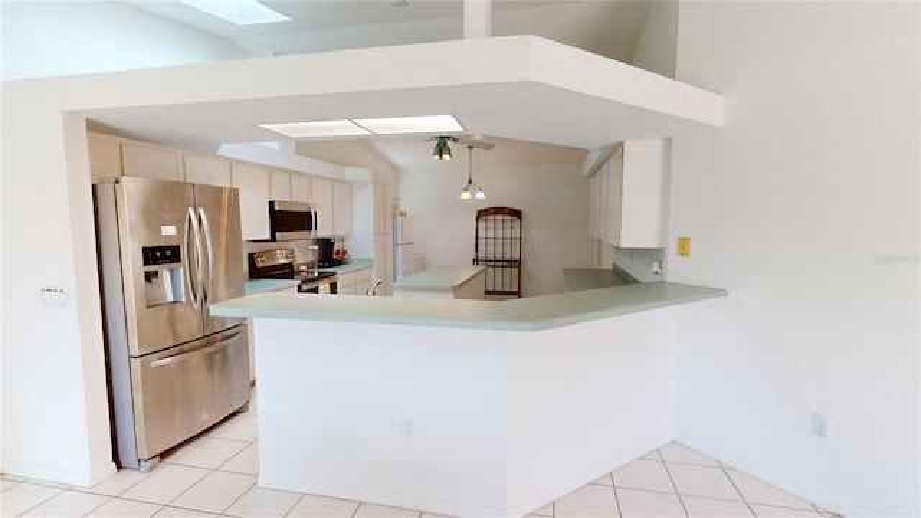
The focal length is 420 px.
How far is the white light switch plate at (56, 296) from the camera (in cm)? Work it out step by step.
Edge pixels: (39, 297), (69, 297)
Actual size ≈ 16.3 cm
Apparent size = 69 - 39 = 30 px
Depth = focal length * actual size / apparent size = 420 * 16.3 / 30 = 228.2 cm
